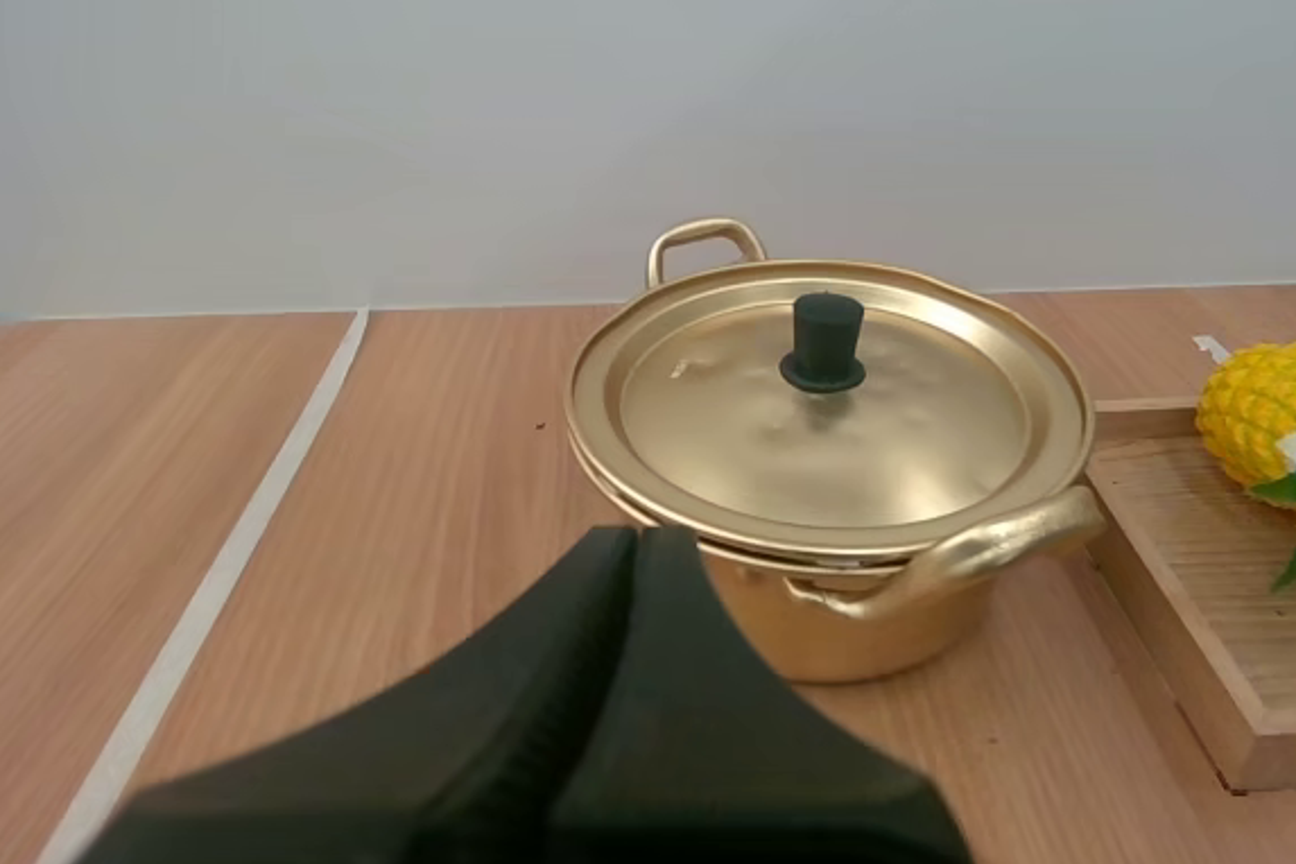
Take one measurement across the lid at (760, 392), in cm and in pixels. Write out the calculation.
Real size ≈ 16.4 cm
Edge pixels: (588, 344), (1072, 479)
Size in pixels = √((1072 - 588)² + (479 - 344)²) = 502 px
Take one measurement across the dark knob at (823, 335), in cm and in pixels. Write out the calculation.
Real size ≈ 3.2 cm
Edge pixels: (823, 292), (823, 392)
Size in pixels = 392 - 292 = 100 px
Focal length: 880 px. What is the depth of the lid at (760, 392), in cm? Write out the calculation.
Distance from the camera = focal length × real size / size in pixels = 880 × 16.4 / 502 = 28.7 cm
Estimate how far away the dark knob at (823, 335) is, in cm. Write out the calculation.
Distance from the camera = focal length × real size / size in pixels = 880 × 3.2 / 100 = 28.2 cm
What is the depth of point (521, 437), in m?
0.386
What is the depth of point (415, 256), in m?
0.473
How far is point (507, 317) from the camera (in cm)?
48.1
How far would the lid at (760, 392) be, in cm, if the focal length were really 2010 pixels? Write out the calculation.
Distance from the camera = focal length × real size / size in pixels = 2010 × 16.4 / 502 = 65.7 cm
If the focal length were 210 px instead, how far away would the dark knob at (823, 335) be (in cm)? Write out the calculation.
Distance from the camera = focal length × real size / size in pixels = 210 × 3.2 / 100 = 6.7 cm
